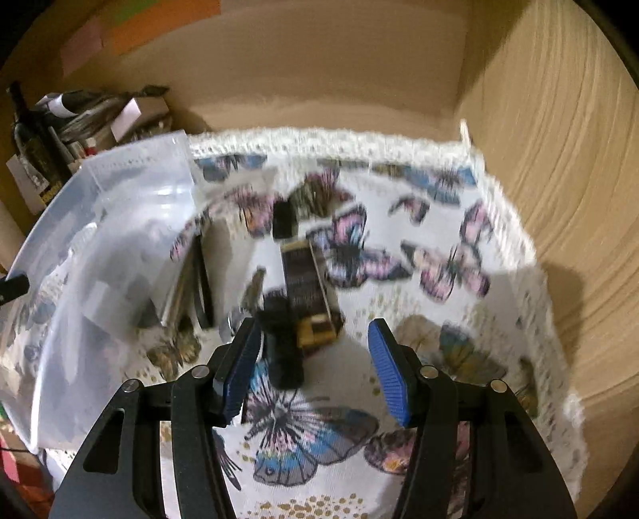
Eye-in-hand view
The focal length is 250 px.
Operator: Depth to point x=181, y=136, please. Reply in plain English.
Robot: Roughly 16.8 cm from the viewpoint.
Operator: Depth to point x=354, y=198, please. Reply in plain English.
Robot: Roughly 21.6 cm from the viewpoint.
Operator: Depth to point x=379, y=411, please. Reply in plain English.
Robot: Roughly 11.5 cm from the viewpoint.
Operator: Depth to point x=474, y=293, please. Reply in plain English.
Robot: Roughly 15.4 cm from the viewpoint.
